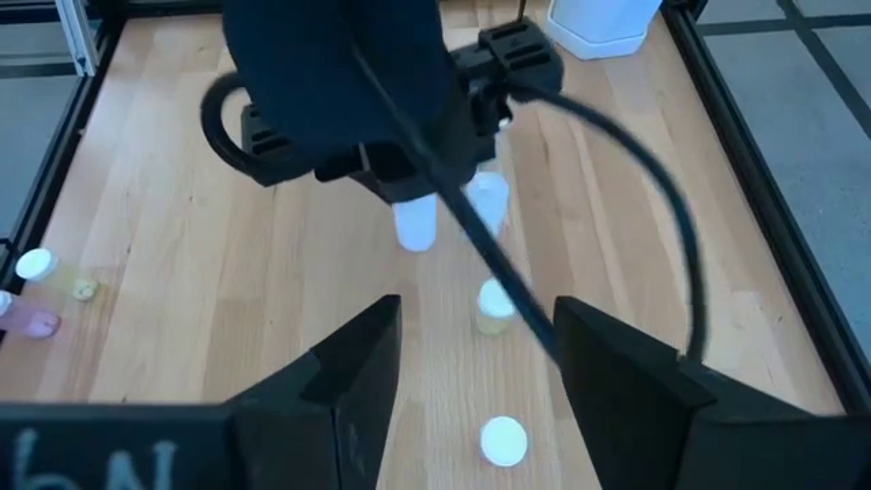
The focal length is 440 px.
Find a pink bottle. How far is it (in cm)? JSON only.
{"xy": [25, 320], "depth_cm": 36.7}
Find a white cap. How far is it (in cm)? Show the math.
Location: (504, 434)
Edges: (481, 441), (527, 441)
Size in the image = 527 − 481 = 46 px
Actual size ≈ 2.6 cm
Distance from the camera = focal length × actual size ÷ size in the image = 440 × 2.6 ÷ 46 = 24.9 cm
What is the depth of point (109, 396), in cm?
36.6
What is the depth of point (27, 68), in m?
1.508
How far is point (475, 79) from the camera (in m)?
0.247
